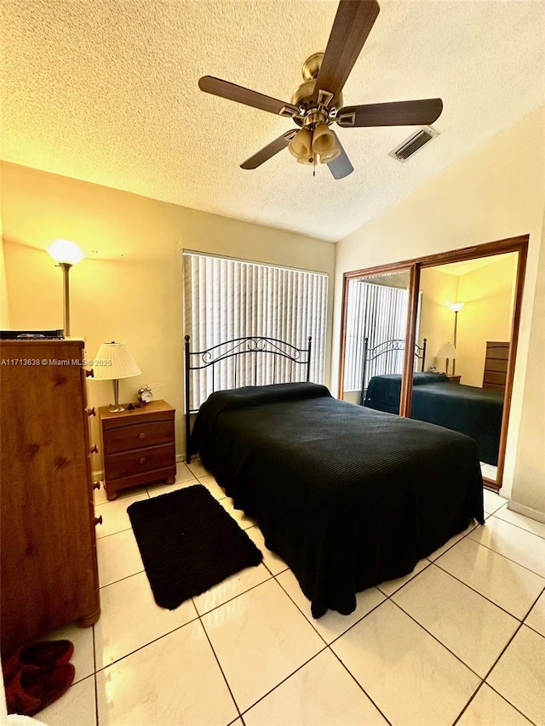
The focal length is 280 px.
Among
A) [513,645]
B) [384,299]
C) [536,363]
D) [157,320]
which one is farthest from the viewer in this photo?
[384,299]

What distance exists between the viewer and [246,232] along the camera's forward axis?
314 centimetres

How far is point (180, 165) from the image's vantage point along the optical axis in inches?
87.9

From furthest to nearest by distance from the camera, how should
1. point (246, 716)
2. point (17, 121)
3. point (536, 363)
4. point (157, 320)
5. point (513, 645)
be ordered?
1. point (157, 320)
2. point (536, 363)
3. point (17, 121)
4. point (513, 645)
5. point (246, 716)

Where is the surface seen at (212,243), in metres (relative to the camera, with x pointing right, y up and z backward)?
(-0.63, 1.24, -2.94)

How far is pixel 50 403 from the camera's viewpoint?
114 centimetres

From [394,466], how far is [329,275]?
9.79 feet

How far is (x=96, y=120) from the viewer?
70.4 inches

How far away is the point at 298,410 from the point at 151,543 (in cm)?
144

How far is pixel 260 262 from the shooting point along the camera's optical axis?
3.27 metres

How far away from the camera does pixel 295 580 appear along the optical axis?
1.54m

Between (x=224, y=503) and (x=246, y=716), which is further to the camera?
(x=224, y=503)

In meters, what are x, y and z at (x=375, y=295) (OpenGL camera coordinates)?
(1.31, 0.85, -3.56)

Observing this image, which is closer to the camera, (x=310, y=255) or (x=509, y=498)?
(x=509, y=498)

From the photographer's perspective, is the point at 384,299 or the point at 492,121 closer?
the point at 492,121

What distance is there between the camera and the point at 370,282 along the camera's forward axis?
3.59m

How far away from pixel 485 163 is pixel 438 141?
0.47 m

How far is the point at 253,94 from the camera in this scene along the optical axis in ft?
4.24

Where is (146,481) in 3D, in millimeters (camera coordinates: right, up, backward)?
(-1033, -973, -2314)

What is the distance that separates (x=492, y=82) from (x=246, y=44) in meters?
1.64

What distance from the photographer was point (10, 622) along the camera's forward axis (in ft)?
3.67

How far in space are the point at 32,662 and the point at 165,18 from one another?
290 cm

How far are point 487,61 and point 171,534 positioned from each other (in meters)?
3.59
